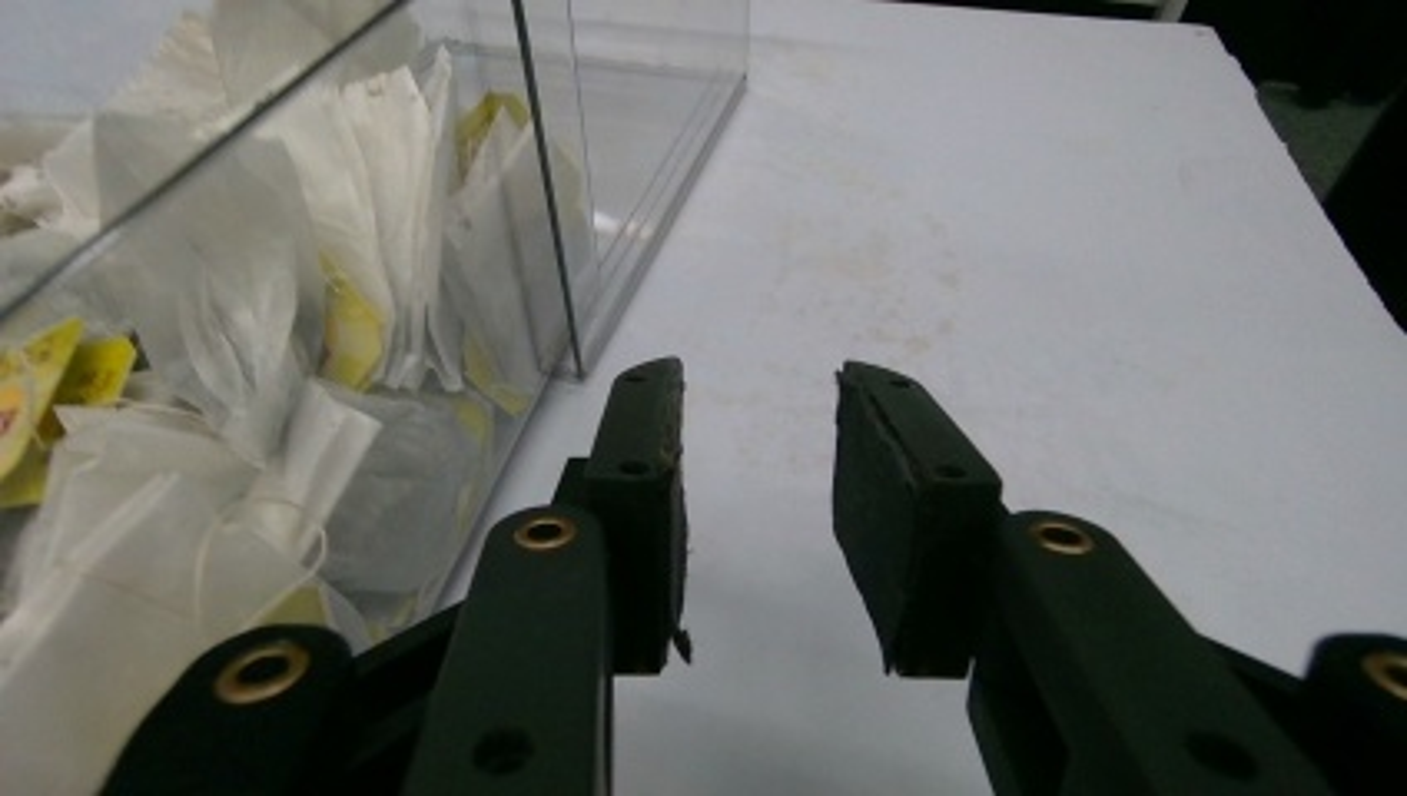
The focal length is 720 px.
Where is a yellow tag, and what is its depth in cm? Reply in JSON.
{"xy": [353, 323], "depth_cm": 12.4}
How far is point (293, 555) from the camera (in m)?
0.106
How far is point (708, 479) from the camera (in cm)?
17.1
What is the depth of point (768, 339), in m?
0.203
